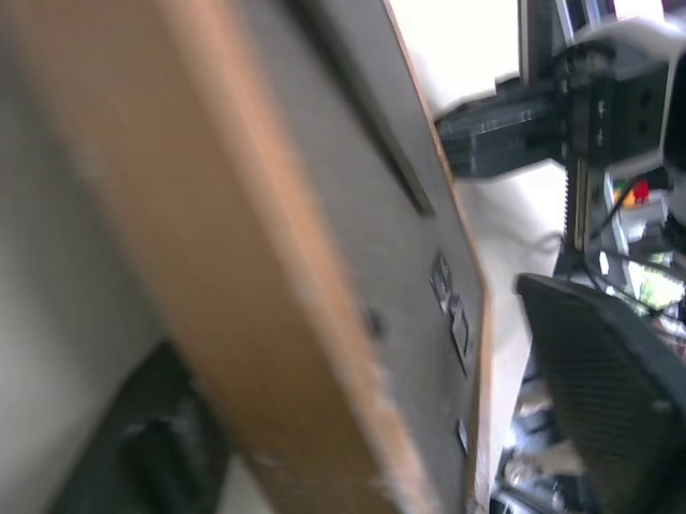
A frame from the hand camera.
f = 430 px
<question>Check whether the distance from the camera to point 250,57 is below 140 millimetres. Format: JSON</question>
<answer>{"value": true}</answer>
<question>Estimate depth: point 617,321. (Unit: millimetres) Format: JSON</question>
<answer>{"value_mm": 74}</answer>
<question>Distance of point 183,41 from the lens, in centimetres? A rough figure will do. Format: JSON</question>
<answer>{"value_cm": 6}</answer>
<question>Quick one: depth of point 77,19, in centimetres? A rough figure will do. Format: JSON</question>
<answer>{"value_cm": 6}</answer>
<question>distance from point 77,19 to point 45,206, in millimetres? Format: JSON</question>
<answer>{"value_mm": 29}</answer>
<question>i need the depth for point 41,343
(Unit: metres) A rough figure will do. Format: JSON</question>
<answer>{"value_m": 0.07}</answer>
